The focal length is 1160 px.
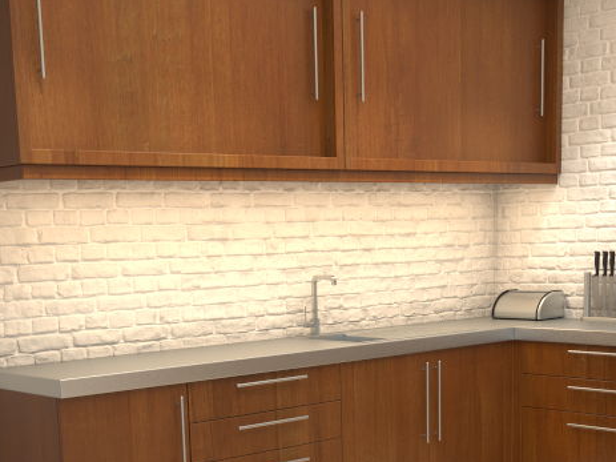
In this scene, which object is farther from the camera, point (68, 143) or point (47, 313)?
point (47, 313)

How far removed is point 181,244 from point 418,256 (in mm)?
1619

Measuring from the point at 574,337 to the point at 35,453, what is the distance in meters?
2.79

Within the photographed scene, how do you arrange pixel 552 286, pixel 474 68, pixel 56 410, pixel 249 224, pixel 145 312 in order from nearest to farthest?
pixel 56 410
pixel 145 312
pixel 249 224
pixel 474 68
pixel 552 286

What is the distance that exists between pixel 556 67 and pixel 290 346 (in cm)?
237

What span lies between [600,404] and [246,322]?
5.92 ft

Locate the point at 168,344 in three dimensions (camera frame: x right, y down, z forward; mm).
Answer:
(-648, 519, 5385)

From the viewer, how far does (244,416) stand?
4.91 m

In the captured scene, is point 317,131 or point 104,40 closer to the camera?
point 104,40

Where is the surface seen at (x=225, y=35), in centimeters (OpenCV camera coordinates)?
(-35, -81, 518)

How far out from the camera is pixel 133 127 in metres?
4.79

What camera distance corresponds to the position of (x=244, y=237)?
18.7ft

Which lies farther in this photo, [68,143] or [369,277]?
[369,277]

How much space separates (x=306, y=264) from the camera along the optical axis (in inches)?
235

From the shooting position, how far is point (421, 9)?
5945mm

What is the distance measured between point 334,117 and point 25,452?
82.4 inches

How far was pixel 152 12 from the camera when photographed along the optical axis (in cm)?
488

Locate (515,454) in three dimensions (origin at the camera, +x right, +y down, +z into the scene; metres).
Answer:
(1.11, 1.18, 6.13)

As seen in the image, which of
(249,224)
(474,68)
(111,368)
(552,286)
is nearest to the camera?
(111,368)

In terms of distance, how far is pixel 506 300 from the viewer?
6671mm

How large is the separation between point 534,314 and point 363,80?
1.74 metres

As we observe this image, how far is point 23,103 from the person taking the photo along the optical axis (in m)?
4.43

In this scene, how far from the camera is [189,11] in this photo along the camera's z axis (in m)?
5.00
